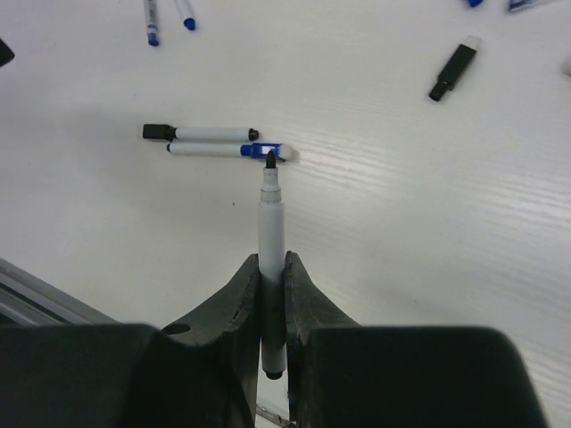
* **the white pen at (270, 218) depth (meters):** 0.120
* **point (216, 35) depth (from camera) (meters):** 0.282
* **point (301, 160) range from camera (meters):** 0.254
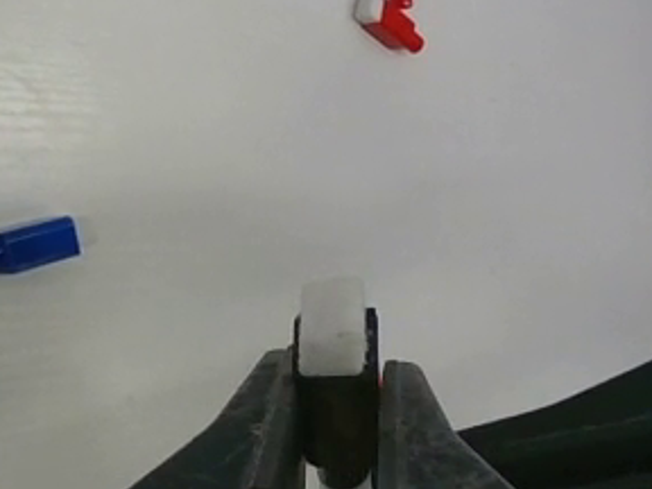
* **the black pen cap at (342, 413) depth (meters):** 0.131
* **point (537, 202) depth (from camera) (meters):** 0.525
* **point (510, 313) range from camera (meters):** 0.500
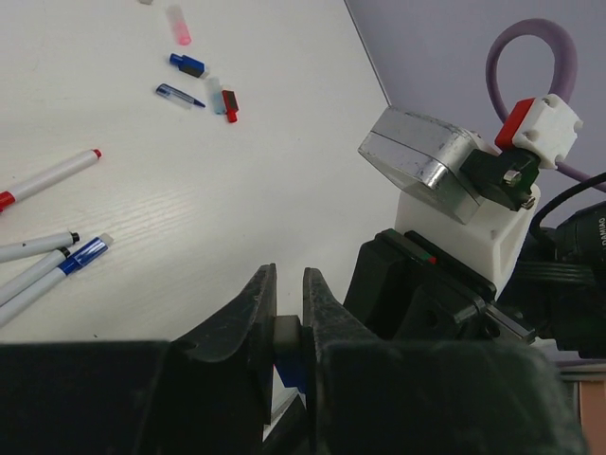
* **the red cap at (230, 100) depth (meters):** 0.398
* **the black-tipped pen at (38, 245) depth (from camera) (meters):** 0.247
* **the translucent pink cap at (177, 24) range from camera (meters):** 0.387
